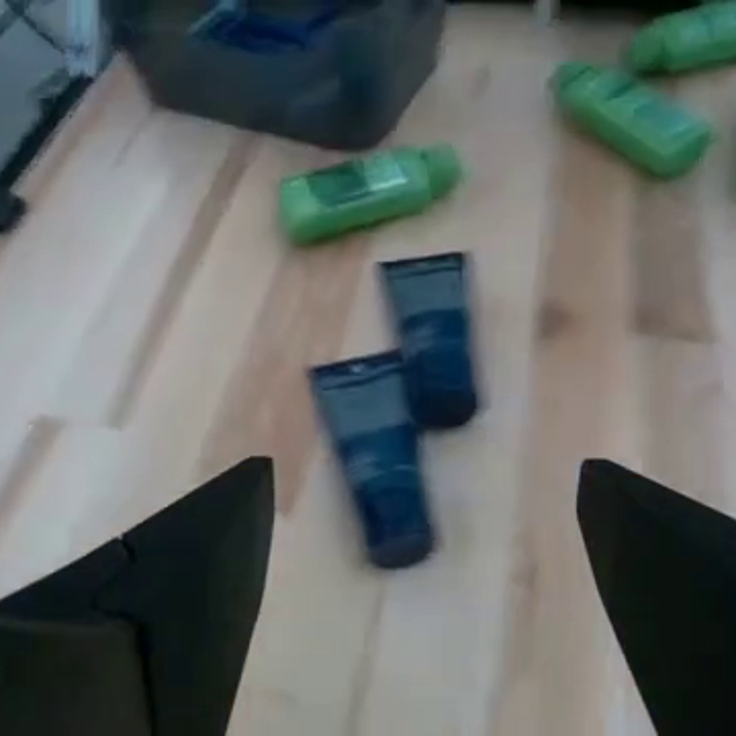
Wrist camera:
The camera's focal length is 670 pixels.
Q: Based on the image, is the bright green mini bottle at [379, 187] less than 20 mm across? Answer in JSON.
A: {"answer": false}
Q: The bright green mini bottle remains still. In the picture, must the dark navy tube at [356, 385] travel down or up to get to it? Answer in JSON.
A: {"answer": "up"}
Q: Does the dark navy tube span less than 60 mm in width? Answer in JSON.
A: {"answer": true}
